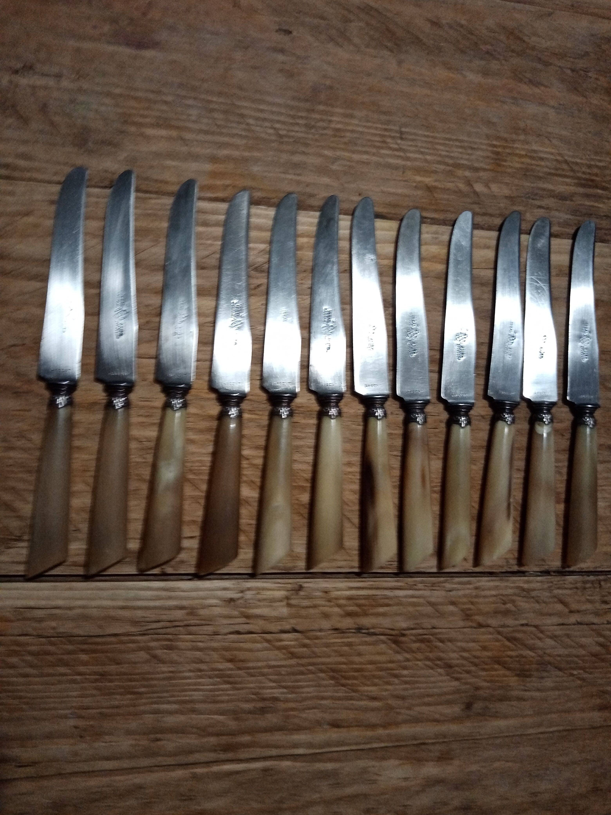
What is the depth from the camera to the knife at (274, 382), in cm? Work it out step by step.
Edge pixels: (287, 194), (274, 566)
True span across the view ≈ 23.1 cm
Apparent span = sqrt((287 - 274)^2 + (566 - 194)^2) = 372 px
Focal length ≈ 610 px
Depth = focal length * true span / apparent span = 610 * 23.1 / 372 = 37.9 cm
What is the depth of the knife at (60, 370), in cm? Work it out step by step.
Edge pixels: (73, 168), (47, 570)
True span across the view ≈ 23.3 cm
Apparent span = sqrt((73 - 47)^2 + (570 - 168)^2) = 403 px
Depth = focal length * true span / apparent span = 610 * 23.3 / 403 = 35.3 cm
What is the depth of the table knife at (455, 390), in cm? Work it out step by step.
Edge pixels: (460, 215), (455, 567)
True span across the view ≈ 23.1 cm
Apparent span = sqrt((460 - 455)^2 + (567 - 215)^2) = 352 px
Depth = focal length * true span / apparent span = 610 * 23.1 / 352 = 40.0 cm
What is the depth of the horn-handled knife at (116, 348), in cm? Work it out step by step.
Edge pixels: (127, 170), (105, 568)
True span across the view ≈ 23.5 cm
Apparent span = sqrt((127 - 105)^2 + (568 - 170)^2) = 399 px
Depth = focal length * true span / apparent span = 610 * 23.5 / 399 = 35.9 cm
